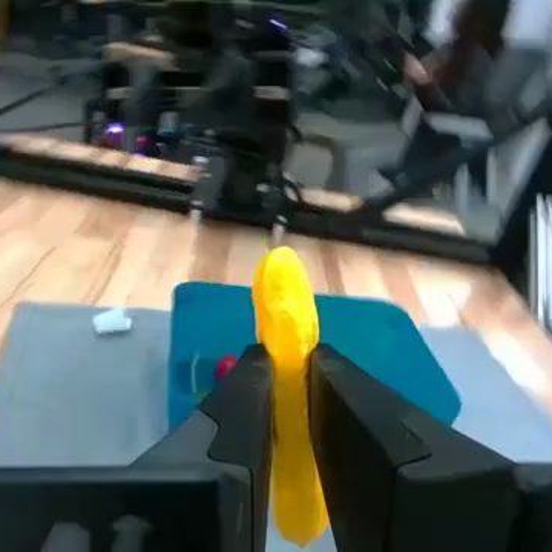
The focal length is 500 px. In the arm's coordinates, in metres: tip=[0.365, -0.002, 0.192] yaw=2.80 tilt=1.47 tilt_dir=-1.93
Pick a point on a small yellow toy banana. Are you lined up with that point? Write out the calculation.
Small yellow toy banana: at (285, 382)
Where the gripper would land, going straight down: (287, 367)
Offset right in the image ≈ -0.002 m
Offset up in the image ≈ -0.008 m
Image right, in the arm's axes = (cos(yaw), sin(yaw)) = (cos(2.80), sin(2.80)) = (-0.942, 0.335)
Image up, in the arm's axes = (-sin(yaw), cos(yaw)) = (-0.335, -0.942)
Move = offset right × image right + offset up × image up = -0.002 × (-0.942, 0.335) + (-0.008) × (-0.335, -0.942) = (0.005, 0.007) m
Target = tip + move = (0.365, -0.002) + (0.005, 0.007) = (0.370, 0.005) m
Length of the move = √(0.005² + 0.007²) = 0.009 m
Lined up (within 0.02 m)? 0.009 < 0.02, so yes
